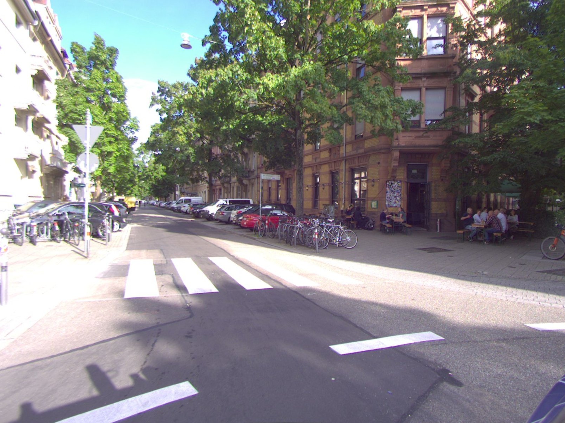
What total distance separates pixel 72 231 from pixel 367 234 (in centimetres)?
1228

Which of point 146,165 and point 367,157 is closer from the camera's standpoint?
point 367,157

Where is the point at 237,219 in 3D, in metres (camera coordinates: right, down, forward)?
(-2.78, 0.49, 21.67)

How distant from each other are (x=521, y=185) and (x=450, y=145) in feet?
15.8

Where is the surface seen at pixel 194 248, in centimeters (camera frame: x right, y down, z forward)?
(-291, 117, 1163)

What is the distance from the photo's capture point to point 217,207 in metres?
30.9

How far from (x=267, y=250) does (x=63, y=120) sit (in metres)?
19.4

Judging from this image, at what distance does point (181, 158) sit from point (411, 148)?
866 inches

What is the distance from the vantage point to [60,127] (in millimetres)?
24031

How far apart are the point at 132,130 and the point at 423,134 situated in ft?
68.8

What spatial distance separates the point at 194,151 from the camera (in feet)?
120

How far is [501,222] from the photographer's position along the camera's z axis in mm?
13772

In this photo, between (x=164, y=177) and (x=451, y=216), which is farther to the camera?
(x=164, y=177)

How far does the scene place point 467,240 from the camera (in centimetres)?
1425

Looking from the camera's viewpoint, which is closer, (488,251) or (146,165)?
(488,251)

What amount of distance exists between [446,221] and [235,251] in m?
12.8

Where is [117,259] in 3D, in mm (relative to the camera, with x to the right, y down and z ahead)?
(-4275, 1191, 9154)

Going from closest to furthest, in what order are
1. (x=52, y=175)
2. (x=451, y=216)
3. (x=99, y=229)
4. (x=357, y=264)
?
(x=357, y=264) → (x=99, y=229) → (x=451, y=216) → (x=52, y=175)

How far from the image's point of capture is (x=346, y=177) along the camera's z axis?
22848 mm

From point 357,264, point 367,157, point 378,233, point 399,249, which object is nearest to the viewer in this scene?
point 357,264

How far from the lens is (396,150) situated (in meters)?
18.2

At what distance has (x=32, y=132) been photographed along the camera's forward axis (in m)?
26.8

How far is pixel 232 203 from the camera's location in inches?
1051
